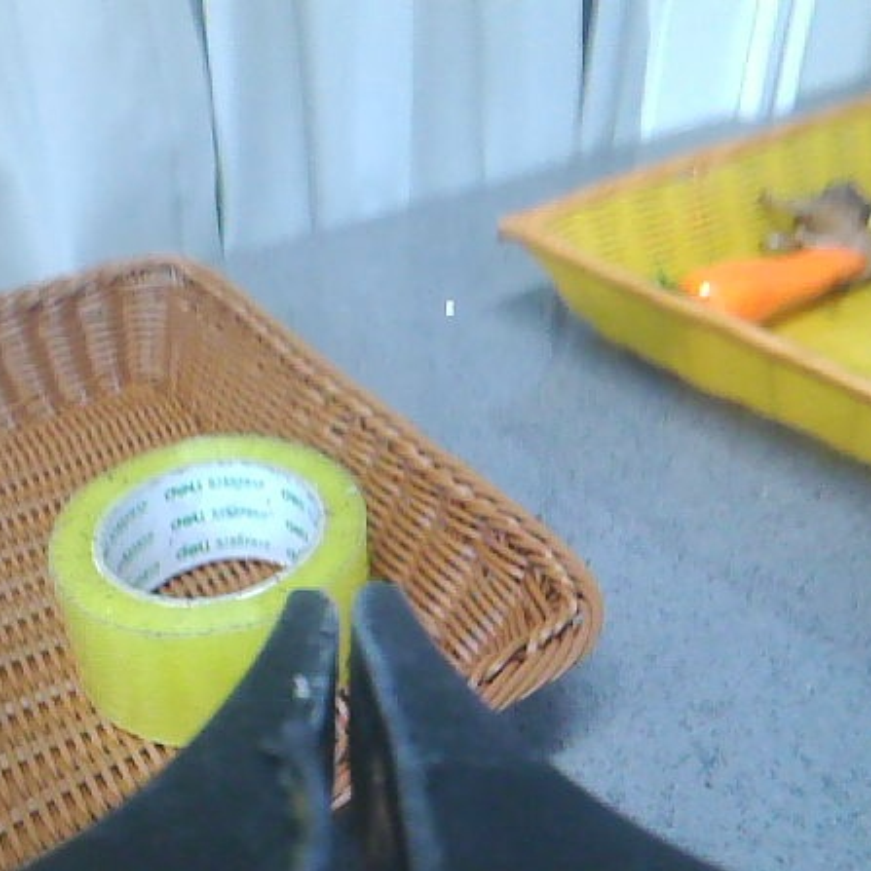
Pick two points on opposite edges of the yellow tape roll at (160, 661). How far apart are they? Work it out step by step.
Physical size ~ 10.8 cm
Edge pixels: (72, 646), (359, 494)
Apparent size = sqrt((359 - 72)**2 + (646 - 494)**2) = 325 px
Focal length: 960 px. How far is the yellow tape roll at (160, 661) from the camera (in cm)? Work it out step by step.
Depth = focal length * physical size / apparent size = 960 * 10.8 / 325 = 31.9 cm
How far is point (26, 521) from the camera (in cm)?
42.3
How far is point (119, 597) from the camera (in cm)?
30.1
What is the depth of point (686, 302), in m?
0.449
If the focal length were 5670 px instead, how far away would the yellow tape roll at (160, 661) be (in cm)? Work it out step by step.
Depth = focal length * physical size / apparent size = 5670 * 10.8 / 325 = 188.4 cm
